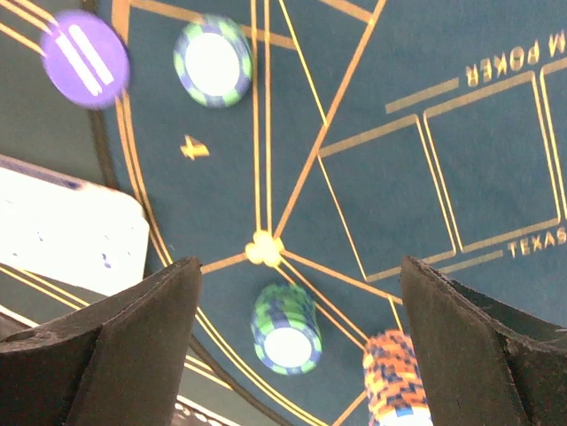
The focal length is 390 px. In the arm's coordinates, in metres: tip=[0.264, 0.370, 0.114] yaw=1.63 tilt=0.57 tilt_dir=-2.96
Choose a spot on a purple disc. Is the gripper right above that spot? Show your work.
Purple disc: at (84, 59)
Spot straight below the gripper: (310, 222)
Offset right in the picture ≈ -0.124 m
Offset up in the picture ≈ 0.094 m
Picture right, in the arm's axes = (cos(yaw), sin(yaw)) = (cos(1.63), sin(1.63)) = (-0.059, 0.998)
Picture up, in the arm's axes = (-sin(yaw), cos(yaw)) = (-0.998, -0.059)
Move = offset right · picture right + offset up · picture up = -0.124 · (-0.059, 0.998) + 0.094 · (-0.998, -0.059) = (-0.086, -0.129) m
Goal = tip + move = (0.264, 0.370) + (-0.086, -0.129) = (0.178, 0.241) m
Length of the move = √((-0.086)² + (-0.129)²) = 0.155 m
Lined up (within 0.02 m)? 0.155 ≥ 0.02, so no
